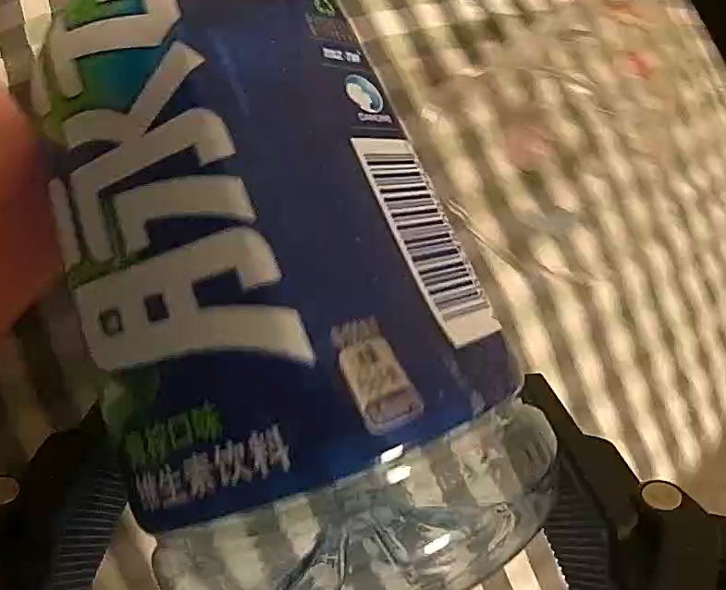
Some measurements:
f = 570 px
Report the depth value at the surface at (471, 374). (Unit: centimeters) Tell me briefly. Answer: Approximately 7.8 cm.
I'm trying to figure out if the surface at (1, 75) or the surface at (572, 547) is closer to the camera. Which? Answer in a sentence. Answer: The surface at (572, 547) is the nearer one.
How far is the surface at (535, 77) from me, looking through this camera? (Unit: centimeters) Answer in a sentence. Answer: The depth is 20.1 cm.
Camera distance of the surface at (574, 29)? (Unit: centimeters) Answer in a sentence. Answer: That's 21.5 cm.
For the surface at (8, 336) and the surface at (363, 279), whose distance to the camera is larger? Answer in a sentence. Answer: The surface at (8, 336) is further.
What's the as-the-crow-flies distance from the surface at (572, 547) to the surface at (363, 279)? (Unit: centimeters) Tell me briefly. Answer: 5.6 cm
